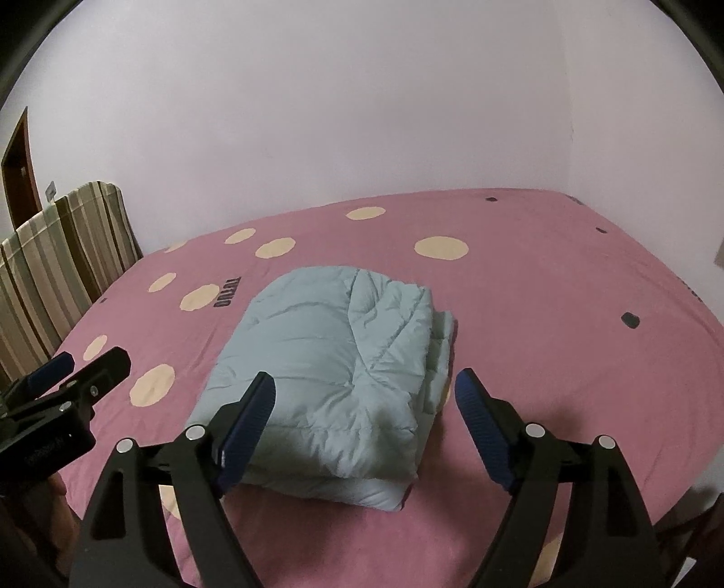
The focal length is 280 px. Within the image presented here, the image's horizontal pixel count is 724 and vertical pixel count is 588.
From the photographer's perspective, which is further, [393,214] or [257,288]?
[393,214]

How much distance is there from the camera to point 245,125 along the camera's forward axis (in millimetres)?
764

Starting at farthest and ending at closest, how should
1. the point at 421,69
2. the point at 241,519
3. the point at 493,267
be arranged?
the point at 421,69
the point at 493,267
the point at 241,519

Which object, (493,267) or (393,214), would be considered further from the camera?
(393,214)

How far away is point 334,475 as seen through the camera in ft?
0.65

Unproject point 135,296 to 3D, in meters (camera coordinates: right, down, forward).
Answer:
(-0.736, -0.019, 0.665)

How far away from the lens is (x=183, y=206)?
3.027 feet

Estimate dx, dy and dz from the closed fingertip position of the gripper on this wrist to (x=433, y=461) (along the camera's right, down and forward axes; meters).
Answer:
(0.068, 0.123, 0.110)

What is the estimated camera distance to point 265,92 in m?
0.70

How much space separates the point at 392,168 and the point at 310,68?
47.3cm

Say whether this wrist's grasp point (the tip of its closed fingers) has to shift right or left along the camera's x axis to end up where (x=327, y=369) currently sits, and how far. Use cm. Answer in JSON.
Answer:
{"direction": "left", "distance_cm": 3.7}

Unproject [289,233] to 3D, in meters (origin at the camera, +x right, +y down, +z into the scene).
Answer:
(-0.224, -0.207, 0.785)

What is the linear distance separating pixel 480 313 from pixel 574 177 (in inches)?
36.22

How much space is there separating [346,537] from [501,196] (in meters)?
1.01

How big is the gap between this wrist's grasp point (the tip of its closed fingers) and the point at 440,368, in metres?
0.21

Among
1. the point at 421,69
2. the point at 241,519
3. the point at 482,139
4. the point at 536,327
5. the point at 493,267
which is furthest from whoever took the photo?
the point at 482,139

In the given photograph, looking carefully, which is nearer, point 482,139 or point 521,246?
point 521,246

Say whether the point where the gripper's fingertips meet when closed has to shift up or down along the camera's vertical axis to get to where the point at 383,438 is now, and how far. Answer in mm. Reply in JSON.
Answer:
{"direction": "down", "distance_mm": 76}

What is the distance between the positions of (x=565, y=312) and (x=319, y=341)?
39.3 cm

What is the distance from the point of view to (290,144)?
82.1cm

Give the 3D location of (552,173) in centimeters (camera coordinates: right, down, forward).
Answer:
(77.0, -52.7, 84.6)

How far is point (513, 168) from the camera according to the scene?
2.803ft

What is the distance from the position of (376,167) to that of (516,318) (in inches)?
28.60

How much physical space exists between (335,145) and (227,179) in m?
0.43

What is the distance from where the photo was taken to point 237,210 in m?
0.95

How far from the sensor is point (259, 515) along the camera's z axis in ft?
0.67

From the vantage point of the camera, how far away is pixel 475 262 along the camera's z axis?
1.740 feet
